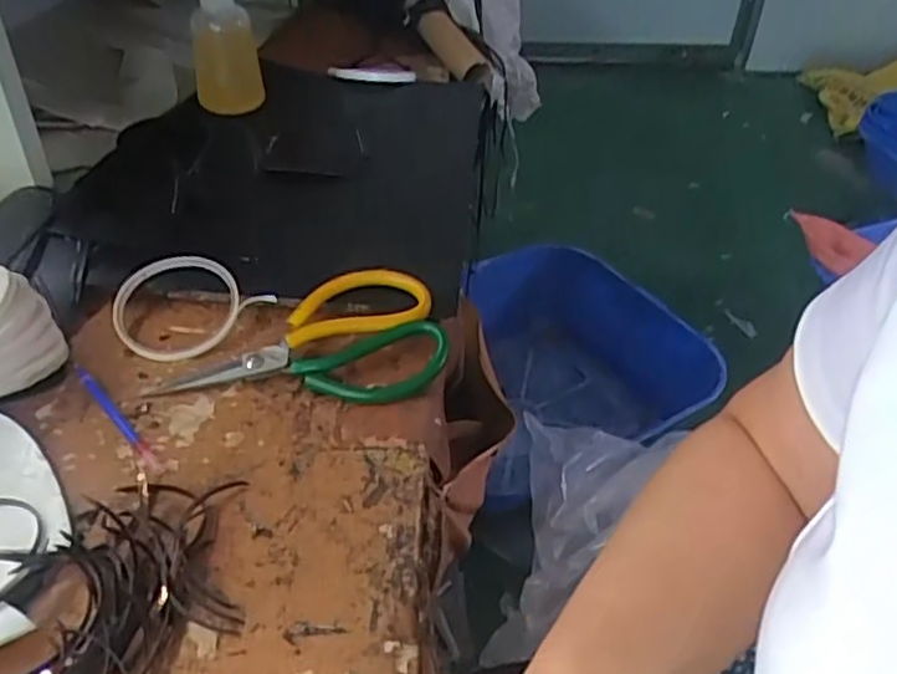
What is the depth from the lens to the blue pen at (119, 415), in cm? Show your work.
Edges: (76, 365), (160, 471)
Physical span across the line of sight: about 8.3 cm
Span in the image = sqrt((160 - 76)^2 + (471 - 365)^2) = 135 px
Focal length: about 760 px
Distance from the camera = focal length * physical span / span in the image = 760 * 8.3 / 135 = 46.7 cm
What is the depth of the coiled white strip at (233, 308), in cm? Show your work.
Edges: (112, 301), (276, 301)
Physical span across the line of sight: about 11.6 cm
Span in the image = 276 - 112 = 164 px
Distance from the camera = focal length * physical span / span in the image = 760 * 11.6 / 164 = 53.8 cm
